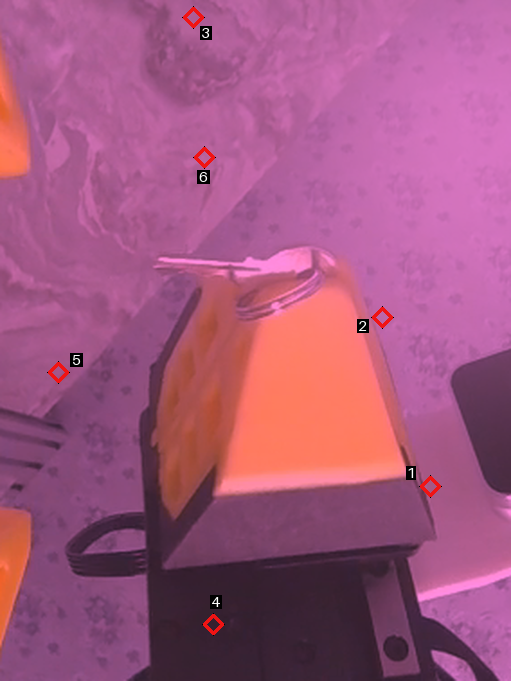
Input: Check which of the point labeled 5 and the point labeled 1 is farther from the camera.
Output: The point labeled 5.
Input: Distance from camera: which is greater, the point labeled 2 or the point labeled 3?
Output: The point labeled 2.
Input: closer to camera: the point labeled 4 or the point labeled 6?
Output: The point labeled 4.
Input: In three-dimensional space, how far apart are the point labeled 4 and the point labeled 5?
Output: 20.9 inches.
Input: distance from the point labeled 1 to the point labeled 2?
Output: 20.1 inches.
